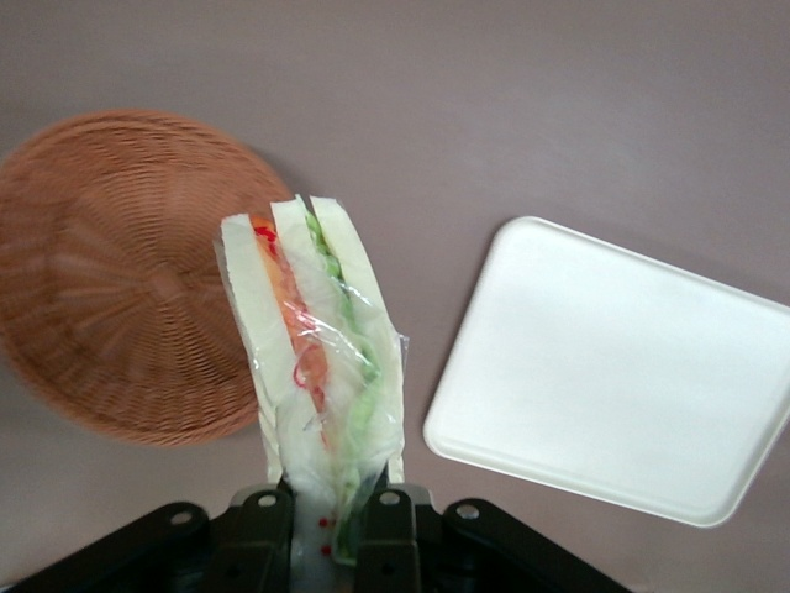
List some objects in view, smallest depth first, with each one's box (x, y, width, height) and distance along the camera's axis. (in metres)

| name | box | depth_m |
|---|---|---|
| brown wicker basket | [0, 110, 290, 336] | 0.452 |
| white plastic tray | [425, 217, 365, 309] | 0.498 |

